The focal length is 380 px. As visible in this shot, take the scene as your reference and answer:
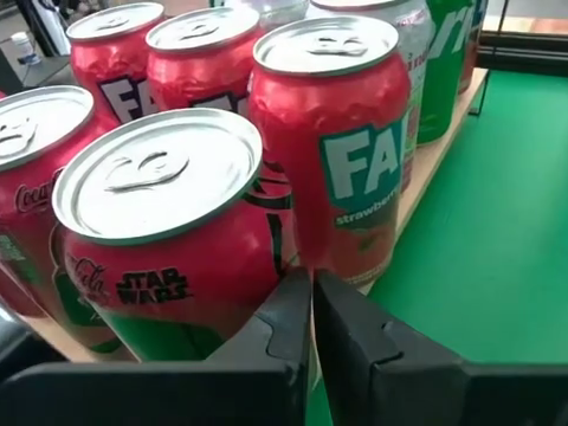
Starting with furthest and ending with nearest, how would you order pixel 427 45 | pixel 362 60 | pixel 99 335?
pixel 427 45, pixel 99 335, pixel 362 60

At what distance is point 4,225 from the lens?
0.379 feet

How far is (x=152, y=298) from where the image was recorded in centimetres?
9.0

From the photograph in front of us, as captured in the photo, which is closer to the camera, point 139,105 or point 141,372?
point 141,372

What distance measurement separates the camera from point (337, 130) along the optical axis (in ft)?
0.449

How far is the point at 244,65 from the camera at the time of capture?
0.544 feet

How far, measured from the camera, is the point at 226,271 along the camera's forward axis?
92mm

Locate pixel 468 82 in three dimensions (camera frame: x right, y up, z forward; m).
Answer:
(0.153, 0.109, 0.321)

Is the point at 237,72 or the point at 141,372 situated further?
the point at 237,72

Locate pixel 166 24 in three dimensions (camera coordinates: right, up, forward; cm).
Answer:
(-5.8, 9.2, 18.5)

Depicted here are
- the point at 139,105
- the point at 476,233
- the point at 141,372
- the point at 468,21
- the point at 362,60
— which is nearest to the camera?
the point at 141,372

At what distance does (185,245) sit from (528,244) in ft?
0.877

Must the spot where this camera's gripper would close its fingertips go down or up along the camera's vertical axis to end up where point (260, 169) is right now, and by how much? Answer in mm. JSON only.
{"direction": "up", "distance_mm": 31}

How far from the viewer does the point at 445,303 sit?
0.246 meters

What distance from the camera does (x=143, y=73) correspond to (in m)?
0.201

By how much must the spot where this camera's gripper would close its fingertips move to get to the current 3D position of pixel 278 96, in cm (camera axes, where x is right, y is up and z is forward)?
(-1.0, 6.1, 2.6)

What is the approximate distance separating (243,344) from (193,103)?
5.23 inches

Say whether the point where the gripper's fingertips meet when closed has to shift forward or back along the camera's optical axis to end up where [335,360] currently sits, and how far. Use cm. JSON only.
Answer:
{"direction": "back", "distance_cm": 3.0}

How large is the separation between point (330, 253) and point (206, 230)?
0.105 metres

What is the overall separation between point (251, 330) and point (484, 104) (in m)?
0.420

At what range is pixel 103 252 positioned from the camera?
0.286 ft

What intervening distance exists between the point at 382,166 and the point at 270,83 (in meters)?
0.055

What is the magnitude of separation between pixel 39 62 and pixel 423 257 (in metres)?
3.419

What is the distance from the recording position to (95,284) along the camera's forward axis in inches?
3.60

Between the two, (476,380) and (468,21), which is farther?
(468,21)

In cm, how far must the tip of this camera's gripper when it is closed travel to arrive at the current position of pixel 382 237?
8.8

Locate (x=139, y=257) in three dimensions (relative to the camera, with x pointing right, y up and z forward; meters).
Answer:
(-0.033, -0.010, 0.086)
